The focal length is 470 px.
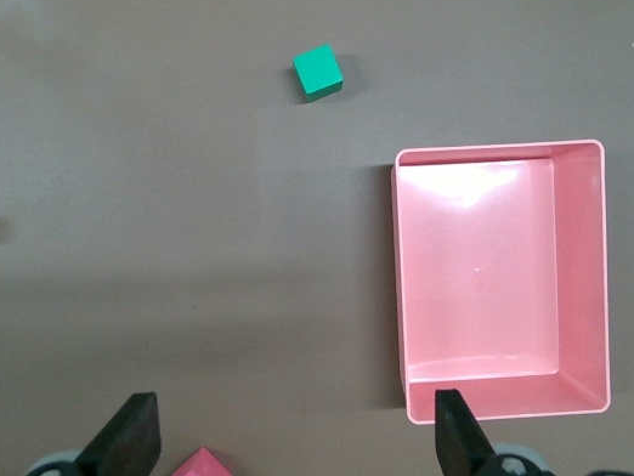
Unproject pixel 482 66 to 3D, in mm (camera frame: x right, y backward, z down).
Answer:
(222, -617, -231)

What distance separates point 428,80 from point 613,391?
1.656 feet

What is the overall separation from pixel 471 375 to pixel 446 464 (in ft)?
1.84

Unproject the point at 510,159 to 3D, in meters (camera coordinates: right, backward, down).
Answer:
(0.263, -0.626, -0.106)

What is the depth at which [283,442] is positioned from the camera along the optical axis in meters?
0.66

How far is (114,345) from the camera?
0.65 meters

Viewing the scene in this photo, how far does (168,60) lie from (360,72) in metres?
0.26

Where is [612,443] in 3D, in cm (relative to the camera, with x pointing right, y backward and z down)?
(41.8, -65.4, 29.1)

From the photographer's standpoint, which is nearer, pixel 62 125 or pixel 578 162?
pixel 578 162

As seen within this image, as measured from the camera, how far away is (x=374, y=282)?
643mm

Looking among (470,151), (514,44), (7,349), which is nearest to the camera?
(470,151)

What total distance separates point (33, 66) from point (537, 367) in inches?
31.50

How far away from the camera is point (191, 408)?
65.9cm

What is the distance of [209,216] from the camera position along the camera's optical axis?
63.9 cm

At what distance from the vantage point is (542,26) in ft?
2.01

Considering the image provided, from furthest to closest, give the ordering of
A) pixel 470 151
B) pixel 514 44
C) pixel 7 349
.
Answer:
pixel 7 349 → pixel 514 44 → pixel 470 151

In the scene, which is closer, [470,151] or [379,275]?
[470,151]

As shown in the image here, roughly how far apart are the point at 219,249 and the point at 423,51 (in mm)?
382

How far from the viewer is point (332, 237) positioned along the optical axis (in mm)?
639

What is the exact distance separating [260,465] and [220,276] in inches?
10.74

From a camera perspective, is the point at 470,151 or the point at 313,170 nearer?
the point at 470,151

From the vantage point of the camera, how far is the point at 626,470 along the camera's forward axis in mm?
657

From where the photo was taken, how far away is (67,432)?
664 millimetres
